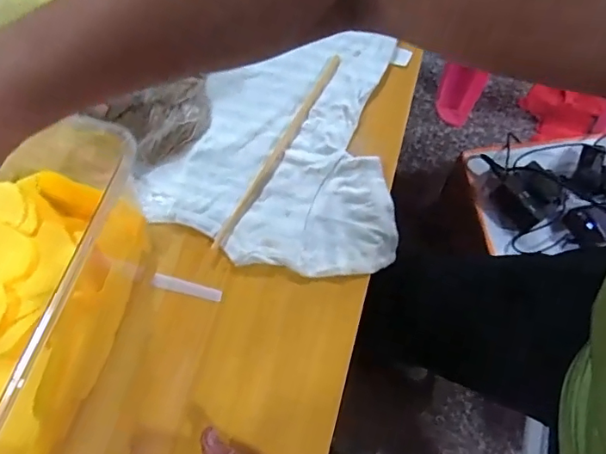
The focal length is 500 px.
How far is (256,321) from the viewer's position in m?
0.403

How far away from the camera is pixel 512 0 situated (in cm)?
20.6

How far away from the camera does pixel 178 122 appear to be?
45.2 cm

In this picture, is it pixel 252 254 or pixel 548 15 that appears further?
pixel 252 254

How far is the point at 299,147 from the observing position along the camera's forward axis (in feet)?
1.497

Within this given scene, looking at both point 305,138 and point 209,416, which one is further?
point 305,138

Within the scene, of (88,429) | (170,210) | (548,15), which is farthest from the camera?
(170,210)

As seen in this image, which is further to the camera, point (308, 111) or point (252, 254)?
point (308, 111)

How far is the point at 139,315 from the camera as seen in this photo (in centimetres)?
40.2

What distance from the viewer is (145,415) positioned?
0.376m

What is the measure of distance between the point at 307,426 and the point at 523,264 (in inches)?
13.08

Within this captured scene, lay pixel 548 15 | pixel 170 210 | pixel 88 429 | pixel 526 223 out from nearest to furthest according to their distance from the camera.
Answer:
pixel 548 15
pixel 88 429
pixel 170 210
pixel 526 223

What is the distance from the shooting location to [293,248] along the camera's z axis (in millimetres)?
418

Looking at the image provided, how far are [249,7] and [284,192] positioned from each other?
0.210m

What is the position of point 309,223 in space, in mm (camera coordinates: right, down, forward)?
(5, -3, 427)

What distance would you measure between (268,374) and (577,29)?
30.1cm

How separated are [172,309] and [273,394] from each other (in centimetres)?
10.5

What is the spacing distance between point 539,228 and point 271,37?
24.10 inches

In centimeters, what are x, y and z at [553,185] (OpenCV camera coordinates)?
(35.4, -5.9, 71.3)

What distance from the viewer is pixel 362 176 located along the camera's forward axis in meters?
0.441

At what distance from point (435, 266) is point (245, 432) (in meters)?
0.321

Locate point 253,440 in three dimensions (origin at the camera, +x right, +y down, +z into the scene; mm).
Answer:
(-36, 156, 367)

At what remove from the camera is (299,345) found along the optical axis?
39.9 centimetres
